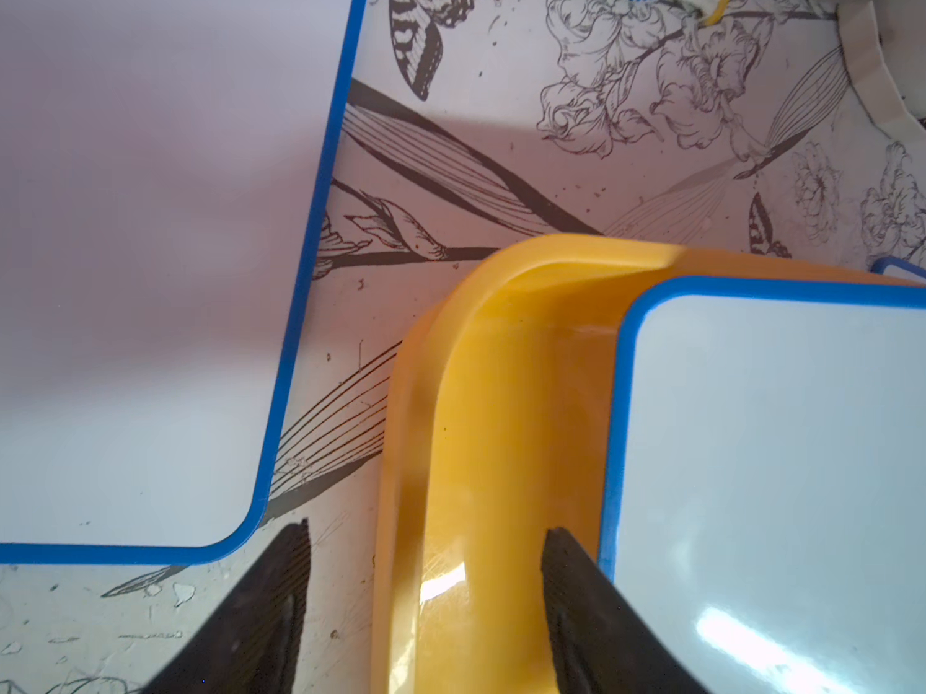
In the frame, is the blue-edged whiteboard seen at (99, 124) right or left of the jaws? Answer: left
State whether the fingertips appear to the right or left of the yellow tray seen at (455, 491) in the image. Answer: left
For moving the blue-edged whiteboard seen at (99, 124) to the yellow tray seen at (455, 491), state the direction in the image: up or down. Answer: down
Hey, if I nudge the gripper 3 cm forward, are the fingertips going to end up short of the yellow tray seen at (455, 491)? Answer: yes
